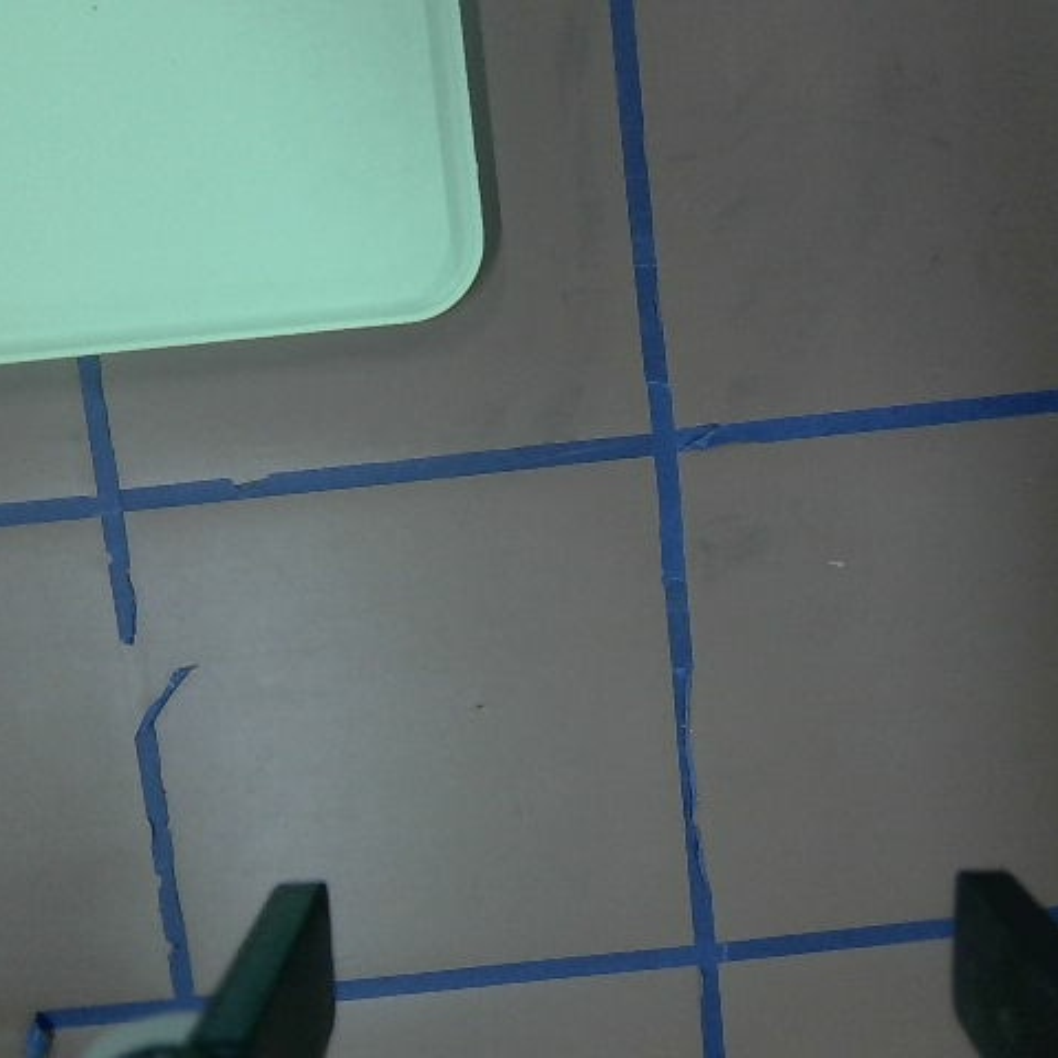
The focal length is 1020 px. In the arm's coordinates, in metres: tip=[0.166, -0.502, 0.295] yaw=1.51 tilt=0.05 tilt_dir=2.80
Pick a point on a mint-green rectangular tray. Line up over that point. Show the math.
Mint-green rectangular tray: pixel (87, 175)
Spot straight below the gripper: (583, 626)
Offset right in the picture ~ -0.204 m
Offset up in the picture ~ 0.196 m
Picture right, in the arm's axes = (cos(yaw), sin(yaw)) = (cos(1.51), sin(1.51)) = (0.061, 0.998)
Picture up, in the arm's axes = (-sin(yaw), cos(yaw)) = (-0.998, 0.061)
Move = offset right * picture right + offset up * picture up = -0.204 * (0.061, 0.998) + 0.196 * (-0.998, 0.061) = (-0.208, -0.192) m
Goal = tip + move = (0.166, -0.502) + (-0.208, -0.192) = (-0.042, -0.694) m
Distance to move = sqrt((-0.208)**2 + (-0.192)**2) = 0.283 m
Lined up already (within 0.02 m)? 0.283 >= 0.02, so no
